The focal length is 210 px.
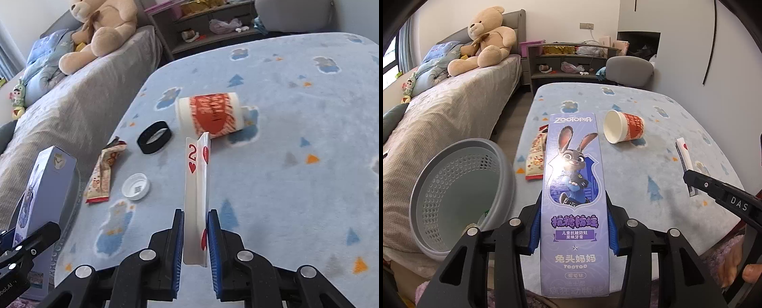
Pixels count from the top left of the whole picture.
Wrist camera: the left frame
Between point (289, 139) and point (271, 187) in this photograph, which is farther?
point (289, 139)

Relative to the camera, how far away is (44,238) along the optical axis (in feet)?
0.45

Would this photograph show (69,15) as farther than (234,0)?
Yes

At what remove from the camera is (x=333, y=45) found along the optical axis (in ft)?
1.24

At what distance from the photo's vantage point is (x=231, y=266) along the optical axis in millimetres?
70

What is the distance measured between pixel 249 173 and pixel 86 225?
0.24 meters

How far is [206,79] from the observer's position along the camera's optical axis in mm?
440

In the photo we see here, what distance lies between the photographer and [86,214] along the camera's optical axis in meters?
0.29

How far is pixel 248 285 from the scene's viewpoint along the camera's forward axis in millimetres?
61

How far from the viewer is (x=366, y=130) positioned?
0.653ft

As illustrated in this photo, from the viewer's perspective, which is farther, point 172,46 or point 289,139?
point 172,46

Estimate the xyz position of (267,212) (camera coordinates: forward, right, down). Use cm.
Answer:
(19.1, 7.8, 5.8)

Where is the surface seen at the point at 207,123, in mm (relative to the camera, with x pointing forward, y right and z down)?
(258, 23, -38)

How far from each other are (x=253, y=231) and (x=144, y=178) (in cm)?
16.7

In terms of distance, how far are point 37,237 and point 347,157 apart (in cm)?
32.7

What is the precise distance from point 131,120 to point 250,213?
1.101ft

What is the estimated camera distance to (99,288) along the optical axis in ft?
0.20
